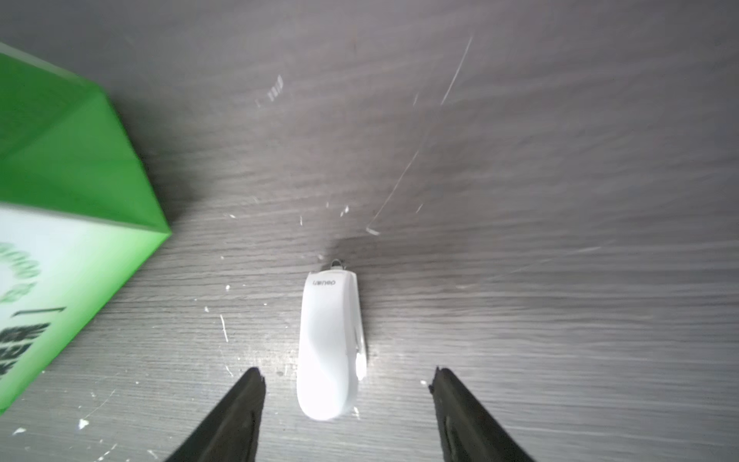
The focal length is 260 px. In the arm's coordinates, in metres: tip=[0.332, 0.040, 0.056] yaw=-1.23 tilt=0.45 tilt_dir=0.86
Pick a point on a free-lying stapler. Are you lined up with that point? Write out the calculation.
Free-lying stapler: at (327, 349)
Where the gripper would land: (377, 326)
Offset right in the picture ~ -0.016 m
Offset up in the picture ~ 0.003 m
Picture right, in the arm's axes = (cos(yaw), sin(yaw)) = (cos(-1.23), sin(-1.23)) = (0.334, -0.942)
Picture up, in the arm's axes = (-sin(yaw), cos(yaw)) = (0.942, 0.334)
Move = offset right * picture right + offset up * picture up = -0.016 * (0.334, -0.942) + 0.003 * (0.942, 0.334) = (-0.003, 0.016) m
Goal = tip + move = (0.332, 0.040) + (-0.003, 0.016) = (0.329, 0.056) m
Distance to move = sqrt((-0.003)**2 + 0.016**2) = 0.016 m
Lined up (within 0.02 m)? 0.016 < 0.02, so yes
